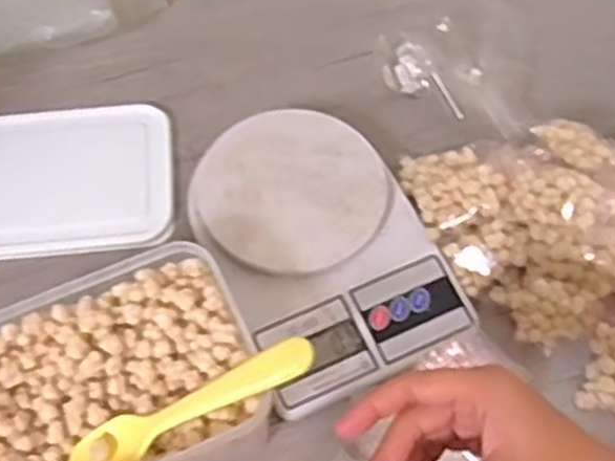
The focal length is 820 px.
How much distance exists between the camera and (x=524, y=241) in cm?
56.6

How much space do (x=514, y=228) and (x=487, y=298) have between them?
0.05 m

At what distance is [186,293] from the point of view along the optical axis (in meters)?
0.51

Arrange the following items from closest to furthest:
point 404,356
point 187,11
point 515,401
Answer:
point 515,401 → point 404,356 → point 187,11

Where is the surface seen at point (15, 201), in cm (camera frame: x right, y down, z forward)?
(-22.3, -2.2, 61.4)

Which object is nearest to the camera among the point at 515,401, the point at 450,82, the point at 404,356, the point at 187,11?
the point at 515,401

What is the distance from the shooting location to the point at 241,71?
0.70 metres

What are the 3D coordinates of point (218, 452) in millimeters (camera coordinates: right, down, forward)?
(-52, 129, 483)

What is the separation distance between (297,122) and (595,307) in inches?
9.57

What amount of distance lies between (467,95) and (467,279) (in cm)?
14.6

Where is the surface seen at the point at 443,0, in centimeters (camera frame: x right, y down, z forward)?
(11.8, -20.1, 72.5)

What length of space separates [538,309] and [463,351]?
0.06 m

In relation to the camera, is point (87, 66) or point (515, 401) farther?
point (87, 66)

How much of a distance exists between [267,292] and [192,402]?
0.11 meters

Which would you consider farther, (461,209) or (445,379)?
(461,209)

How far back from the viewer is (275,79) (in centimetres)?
69.7

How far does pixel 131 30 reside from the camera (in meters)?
0.70

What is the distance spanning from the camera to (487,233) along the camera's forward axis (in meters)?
0.58

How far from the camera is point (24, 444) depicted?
470 millimetres

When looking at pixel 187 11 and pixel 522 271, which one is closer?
pixel 522 271

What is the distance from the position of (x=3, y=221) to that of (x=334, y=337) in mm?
263

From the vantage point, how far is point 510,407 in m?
0.35

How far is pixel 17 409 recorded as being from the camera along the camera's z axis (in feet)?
1.58
